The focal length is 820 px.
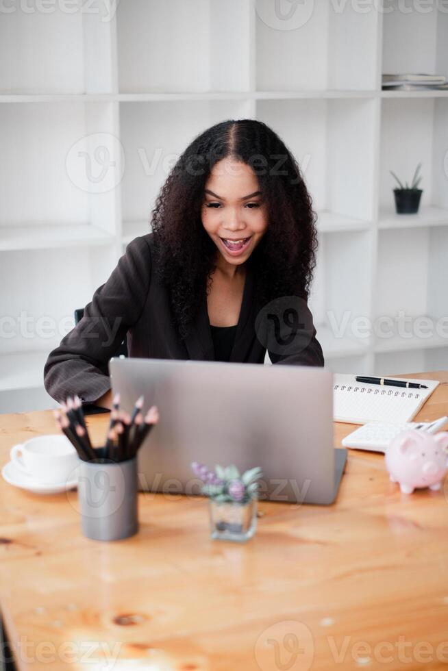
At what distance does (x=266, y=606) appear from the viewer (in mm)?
1046

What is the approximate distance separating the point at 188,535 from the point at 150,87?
2.29 m

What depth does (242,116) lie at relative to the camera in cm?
303

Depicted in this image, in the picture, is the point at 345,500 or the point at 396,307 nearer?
the point at 345,500

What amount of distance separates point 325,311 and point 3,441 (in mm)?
2160

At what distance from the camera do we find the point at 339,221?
129 inches

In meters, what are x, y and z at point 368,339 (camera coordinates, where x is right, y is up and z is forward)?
(0.59, -0.02, 3.32)

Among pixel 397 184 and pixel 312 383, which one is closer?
pixel 312 383

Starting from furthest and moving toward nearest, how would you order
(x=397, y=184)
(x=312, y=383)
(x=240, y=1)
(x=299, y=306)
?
(x=397, y=184), (x=240, y=1), (x=299, y=306), (x=312, y=383)

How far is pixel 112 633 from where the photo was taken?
0.98m

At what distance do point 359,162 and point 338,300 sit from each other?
592mm

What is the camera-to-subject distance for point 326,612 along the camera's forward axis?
104 cm

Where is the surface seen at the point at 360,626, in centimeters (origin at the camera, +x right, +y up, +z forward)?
(17, -36, 101)

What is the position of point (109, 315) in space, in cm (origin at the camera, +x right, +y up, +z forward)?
(-29, 5, 204)

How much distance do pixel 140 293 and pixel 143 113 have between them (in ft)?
4.35

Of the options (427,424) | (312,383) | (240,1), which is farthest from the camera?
(240,1)

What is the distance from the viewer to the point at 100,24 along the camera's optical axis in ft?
9.22

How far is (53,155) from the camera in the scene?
3.11m

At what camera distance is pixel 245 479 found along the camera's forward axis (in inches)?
46.8

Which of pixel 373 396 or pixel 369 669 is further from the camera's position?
pixel 373 396

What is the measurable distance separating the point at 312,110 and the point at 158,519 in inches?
98.5

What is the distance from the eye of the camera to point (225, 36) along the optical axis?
307cm

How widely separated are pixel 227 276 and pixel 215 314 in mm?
114
